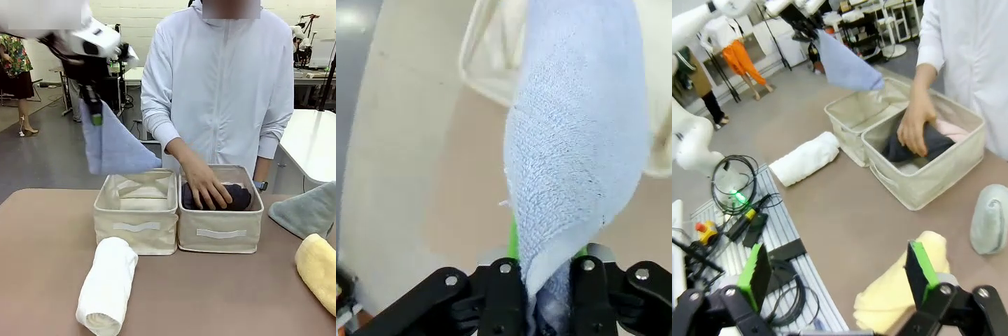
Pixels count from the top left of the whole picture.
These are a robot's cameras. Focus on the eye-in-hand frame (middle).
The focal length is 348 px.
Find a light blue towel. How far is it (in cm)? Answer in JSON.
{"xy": [578, 132], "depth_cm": 13.4}
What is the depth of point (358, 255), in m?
2.108
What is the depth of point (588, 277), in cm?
10.1
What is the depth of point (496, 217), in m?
0.580
